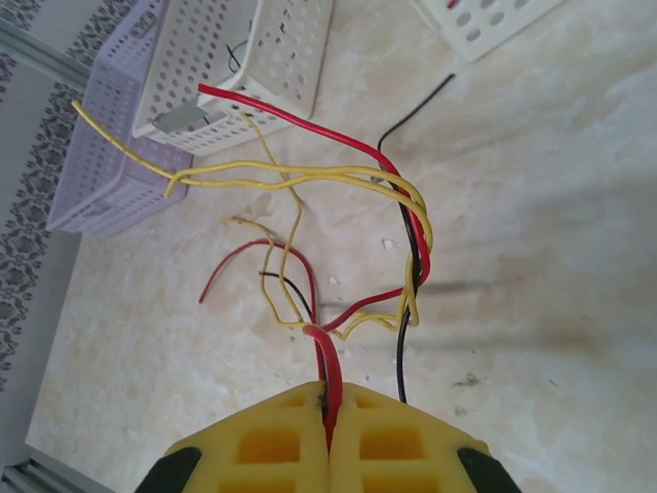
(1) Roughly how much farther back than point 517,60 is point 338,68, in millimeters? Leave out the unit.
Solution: 117
